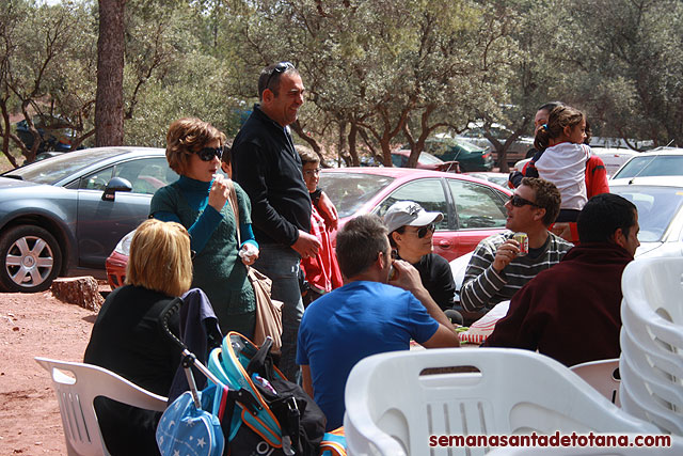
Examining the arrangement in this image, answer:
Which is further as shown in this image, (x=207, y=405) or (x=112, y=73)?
(x=112, y=73)

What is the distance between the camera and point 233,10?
14898mm

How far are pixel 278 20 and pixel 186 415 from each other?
1733 centimetres

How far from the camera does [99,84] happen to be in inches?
484

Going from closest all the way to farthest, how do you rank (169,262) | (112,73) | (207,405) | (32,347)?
(207,405), (169,262), (32,347), (112,73)

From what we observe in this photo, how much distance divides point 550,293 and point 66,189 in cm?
670

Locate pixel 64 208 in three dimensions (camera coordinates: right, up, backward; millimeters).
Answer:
(-2967, 206, -8328)

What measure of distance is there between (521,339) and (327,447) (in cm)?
87

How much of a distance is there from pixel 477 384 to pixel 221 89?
20494mm

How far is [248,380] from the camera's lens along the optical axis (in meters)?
2.59

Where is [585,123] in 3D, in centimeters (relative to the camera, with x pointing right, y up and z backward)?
(170, 73, -541)

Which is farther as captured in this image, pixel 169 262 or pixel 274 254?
pixel 274 254

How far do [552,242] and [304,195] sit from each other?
56.0 inches

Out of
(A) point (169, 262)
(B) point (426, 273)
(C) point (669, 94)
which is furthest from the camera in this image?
(C) point (669, 94)

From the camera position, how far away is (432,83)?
19.4 metres

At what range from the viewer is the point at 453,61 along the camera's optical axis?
64.6 ft

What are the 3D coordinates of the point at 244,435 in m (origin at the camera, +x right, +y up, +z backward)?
(-0.32, -0.68, -2.55)

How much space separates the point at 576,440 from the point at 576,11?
93.0 feet

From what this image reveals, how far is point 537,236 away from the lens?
4387 millimetres

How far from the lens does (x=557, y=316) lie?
9.75ft

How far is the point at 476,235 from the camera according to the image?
25.3 ft

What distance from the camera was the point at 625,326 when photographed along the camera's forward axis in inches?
72.3

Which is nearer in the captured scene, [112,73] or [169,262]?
[169,262]
